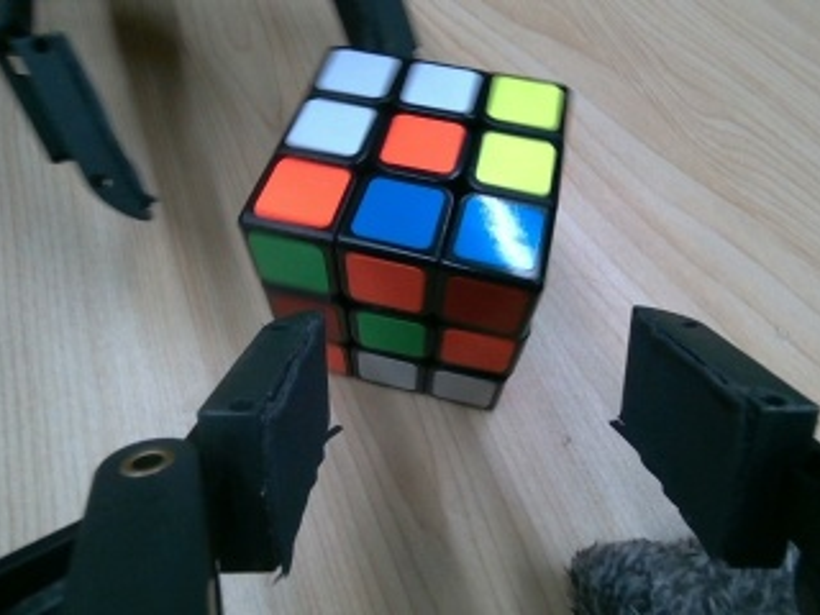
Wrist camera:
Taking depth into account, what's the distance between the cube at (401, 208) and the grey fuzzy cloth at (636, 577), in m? 0.079 m.
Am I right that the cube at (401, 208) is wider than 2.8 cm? Yes.
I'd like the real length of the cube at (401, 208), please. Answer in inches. 2.9 in.
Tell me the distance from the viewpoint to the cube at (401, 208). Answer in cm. 8.8 cm.
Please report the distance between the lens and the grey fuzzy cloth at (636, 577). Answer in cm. 10.1 cm.
